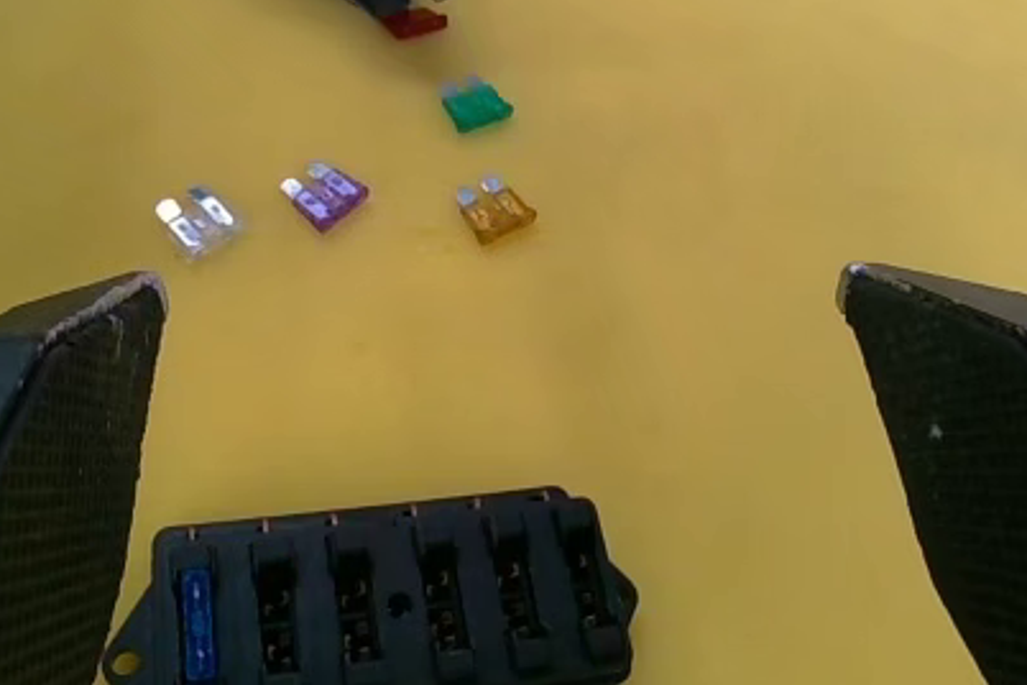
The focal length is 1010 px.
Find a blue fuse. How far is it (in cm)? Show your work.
Location: (197, 627)
Edge pixels: (195, 568), (201, 683)
Apparent size = sqrt((201 - 195)^2 + (683 - 568)^2) = 115 px
Actual size: about 2.0 cm
Distance from the camera = focal length * actual size / apparent size = 1010 * 2.0 / 115 = 17.6 cm
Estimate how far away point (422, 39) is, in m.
0.307
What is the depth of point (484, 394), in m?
0.244
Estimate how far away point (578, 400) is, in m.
0.247
